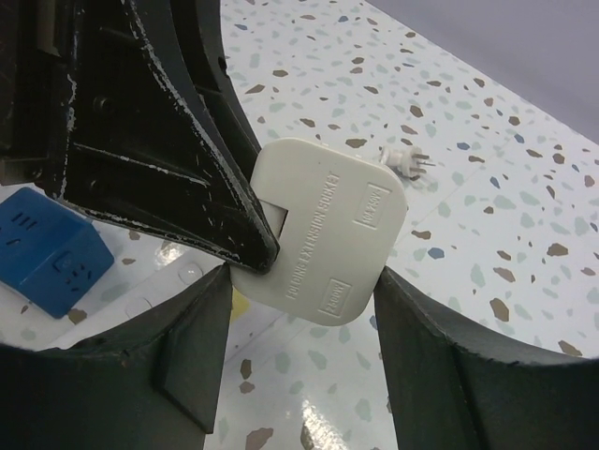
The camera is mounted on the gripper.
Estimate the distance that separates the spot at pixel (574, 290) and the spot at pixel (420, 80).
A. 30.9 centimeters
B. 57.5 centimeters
A
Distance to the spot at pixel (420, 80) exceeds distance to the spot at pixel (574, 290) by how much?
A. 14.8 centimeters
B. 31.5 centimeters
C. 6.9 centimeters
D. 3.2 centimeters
A
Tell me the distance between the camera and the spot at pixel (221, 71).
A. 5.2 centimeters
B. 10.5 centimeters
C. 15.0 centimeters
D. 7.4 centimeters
C
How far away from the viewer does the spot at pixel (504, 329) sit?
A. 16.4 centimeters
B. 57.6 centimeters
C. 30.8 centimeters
C
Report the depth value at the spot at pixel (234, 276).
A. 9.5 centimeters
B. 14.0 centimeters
B
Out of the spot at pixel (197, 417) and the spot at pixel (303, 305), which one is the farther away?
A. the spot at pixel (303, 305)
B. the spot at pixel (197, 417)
A
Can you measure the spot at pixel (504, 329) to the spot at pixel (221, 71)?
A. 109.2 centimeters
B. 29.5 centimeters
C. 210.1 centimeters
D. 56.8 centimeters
B
